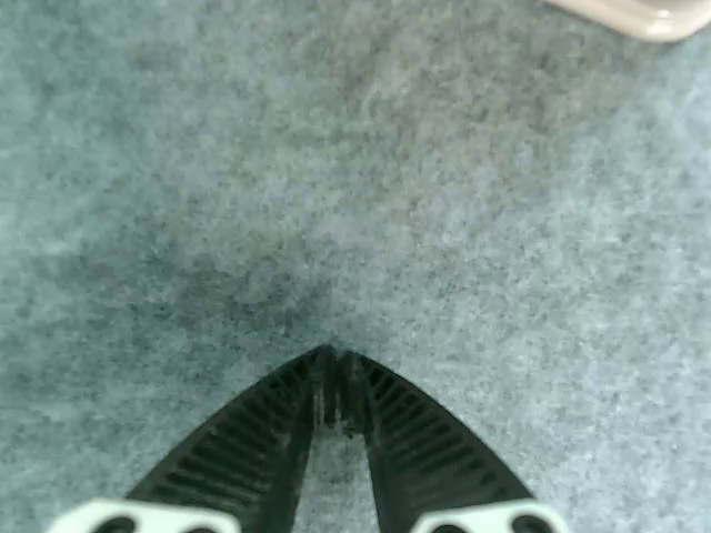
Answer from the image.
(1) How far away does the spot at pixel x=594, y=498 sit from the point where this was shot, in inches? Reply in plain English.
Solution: The spot at pixel x=594, y=498 has a depth from the camera of 5.7 inches.
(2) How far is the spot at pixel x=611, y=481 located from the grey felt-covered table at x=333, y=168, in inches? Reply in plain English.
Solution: A string stretched from the spot at pixel x=611, y=481 to the grey felt-covered table at x=333, y=168 would measure 4.7 inches.
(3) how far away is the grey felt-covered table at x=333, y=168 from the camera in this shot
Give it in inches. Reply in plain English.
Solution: From the viewpoint of this photo, the grey felt-covered table at x=333, y=168 is 5.7 inches away.
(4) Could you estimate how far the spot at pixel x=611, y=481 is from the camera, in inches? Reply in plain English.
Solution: Seen from the camera, the spot at pixel x=611, y=481 lies at a depth of 5.7 inches.
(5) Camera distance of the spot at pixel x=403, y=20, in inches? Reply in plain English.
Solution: The distance from the camera to the spot at pixel x=403, y=20 comes out to 5.6 inches.
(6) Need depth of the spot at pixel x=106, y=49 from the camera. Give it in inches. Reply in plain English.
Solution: The spot at pixel x=106, y=49 has a depth from the camera of 5.6 inches.
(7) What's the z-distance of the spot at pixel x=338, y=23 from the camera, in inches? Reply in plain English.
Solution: The distance between the lens and the spot at pixel x=338, y=23 is 5.6 inches.
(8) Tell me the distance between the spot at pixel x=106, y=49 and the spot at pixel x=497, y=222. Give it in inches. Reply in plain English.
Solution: Taking depth into account, the spot at pixel x=106, y=49 and the spot at pixel x=497, y=222 are 4.7 inches apart.
